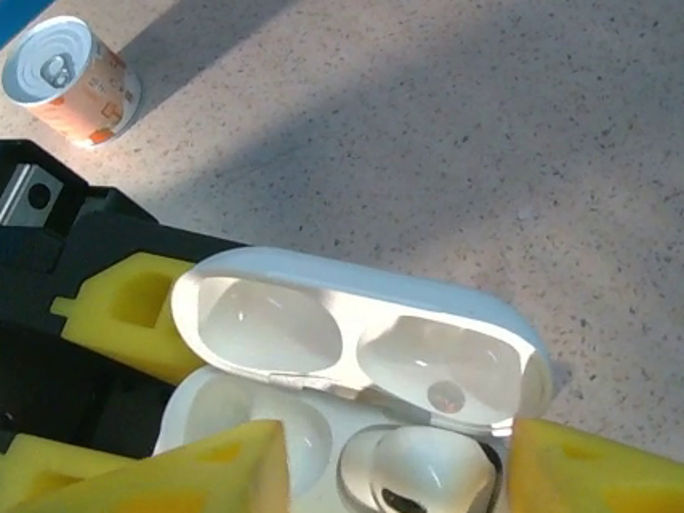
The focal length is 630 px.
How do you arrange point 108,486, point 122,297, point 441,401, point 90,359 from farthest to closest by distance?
point 90,359 > point 122,297 > point 441,401 > point 108,486

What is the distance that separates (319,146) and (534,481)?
0.37 metres

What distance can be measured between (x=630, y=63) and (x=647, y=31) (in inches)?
1.03

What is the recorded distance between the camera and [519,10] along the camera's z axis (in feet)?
1.35

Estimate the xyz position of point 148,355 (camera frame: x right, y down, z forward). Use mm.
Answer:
(-35, 17, 116)

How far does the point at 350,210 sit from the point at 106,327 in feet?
0.96

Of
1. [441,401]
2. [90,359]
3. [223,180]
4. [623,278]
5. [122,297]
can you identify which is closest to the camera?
[441,401]

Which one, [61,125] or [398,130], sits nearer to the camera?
[398,130]

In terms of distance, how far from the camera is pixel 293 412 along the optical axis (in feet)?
0.34

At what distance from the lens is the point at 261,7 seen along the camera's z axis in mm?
490

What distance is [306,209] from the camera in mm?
415

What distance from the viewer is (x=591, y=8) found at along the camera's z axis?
39.5 cm

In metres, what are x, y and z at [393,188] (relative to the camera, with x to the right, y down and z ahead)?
(0.033, -0.044, 0.400)

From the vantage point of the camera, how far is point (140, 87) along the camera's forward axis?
1.631 feet

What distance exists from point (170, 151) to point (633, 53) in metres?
0.33

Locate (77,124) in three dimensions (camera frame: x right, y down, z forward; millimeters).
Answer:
(-193, -97, 467)

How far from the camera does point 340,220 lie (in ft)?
1.33

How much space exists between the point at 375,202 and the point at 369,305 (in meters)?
0.31

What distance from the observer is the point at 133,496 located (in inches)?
2.91

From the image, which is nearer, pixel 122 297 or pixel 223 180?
pixel 122 297

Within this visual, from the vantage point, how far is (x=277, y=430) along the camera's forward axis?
0.09m

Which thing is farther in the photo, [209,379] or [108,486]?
[209,379]

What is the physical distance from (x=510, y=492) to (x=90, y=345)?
7.7 cm
